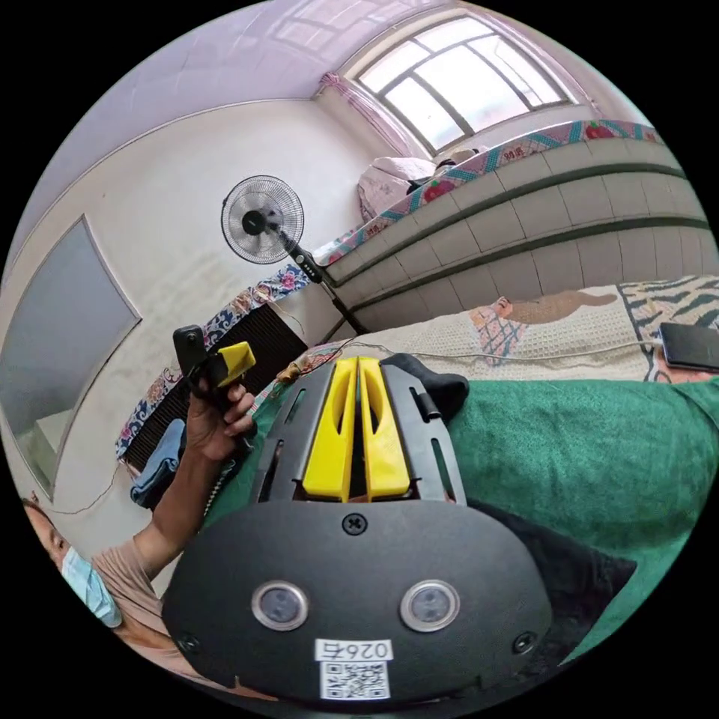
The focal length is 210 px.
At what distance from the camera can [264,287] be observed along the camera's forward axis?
1.105 metres

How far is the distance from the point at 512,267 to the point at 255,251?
115.5cm

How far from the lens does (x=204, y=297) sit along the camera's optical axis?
0.975 m

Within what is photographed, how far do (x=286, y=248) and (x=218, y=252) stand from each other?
1.766 feet

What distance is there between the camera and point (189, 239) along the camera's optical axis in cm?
88.0

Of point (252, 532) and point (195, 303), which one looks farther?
point (195, 303)

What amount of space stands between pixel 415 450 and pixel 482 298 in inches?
40.75

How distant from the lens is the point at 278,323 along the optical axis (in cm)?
114.5

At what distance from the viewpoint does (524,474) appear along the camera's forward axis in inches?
5.94

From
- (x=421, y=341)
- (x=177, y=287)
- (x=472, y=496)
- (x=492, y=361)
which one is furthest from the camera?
(x=177, y=287)

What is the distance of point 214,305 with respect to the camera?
1.014 metres

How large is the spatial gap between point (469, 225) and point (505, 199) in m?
0.184

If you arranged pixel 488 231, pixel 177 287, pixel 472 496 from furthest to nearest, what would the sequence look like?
pixel 177 287 → pixel 488 231 → pixel 472 496

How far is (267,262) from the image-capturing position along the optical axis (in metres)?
0.915

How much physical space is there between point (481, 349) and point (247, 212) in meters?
0.993

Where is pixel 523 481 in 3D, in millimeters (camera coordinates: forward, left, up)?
(147, -157, -114)

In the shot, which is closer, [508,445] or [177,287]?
[508,445]

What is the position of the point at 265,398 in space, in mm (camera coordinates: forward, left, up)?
(911, 443, -163)

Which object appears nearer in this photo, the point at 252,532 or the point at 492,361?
the point at 252,532

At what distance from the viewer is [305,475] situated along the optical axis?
0.062 meters

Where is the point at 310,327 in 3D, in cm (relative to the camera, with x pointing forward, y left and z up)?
(132.2, 32.5, 23.2)

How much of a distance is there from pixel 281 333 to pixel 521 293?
1239mm

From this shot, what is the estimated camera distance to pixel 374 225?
894mm
